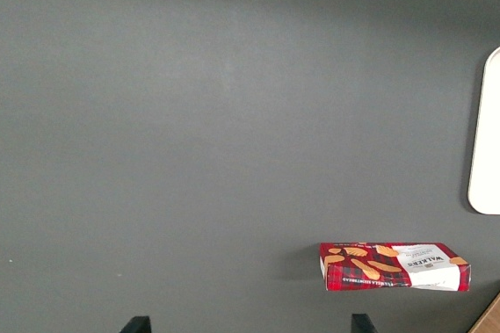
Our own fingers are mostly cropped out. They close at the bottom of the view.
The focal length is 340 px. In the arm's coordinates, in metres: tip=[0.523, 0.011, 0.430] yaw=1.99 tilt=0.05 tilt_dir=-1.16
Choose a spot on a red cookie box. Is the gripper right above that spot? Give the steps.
Red cookie box: at (394, 267)
Going straight down, the gripper lands at: (277, 198)
Gap right in the picture ≈ 0.182 m
Gap up in the picture ≈ -0.098 m
Picture right, in the arm's axes = (cos(yaw), sin(yaw)) = (cos(1.99), sin(1.99)) = (-0.407, 0.913)
Picture up, in the arm's axes = (-sin(yaw), cos(yaw)) = (-0.913, -0.407)
Move = gap right · picture right + gap up · picture up = 0.182 · (-0.407, 0.913) + (-0.098) · (-0.913, -0.407) = (0.015, 0.206) m
Target = tip + move = (0.523, 0.011) + (0.015, 0.206) = (0.538, 0.217) m
Length of the move = √(0.015² + 0.206²) = 0.207 m
Lined up (within 0.02 m)? 0.207 ≥ 0.02, so no
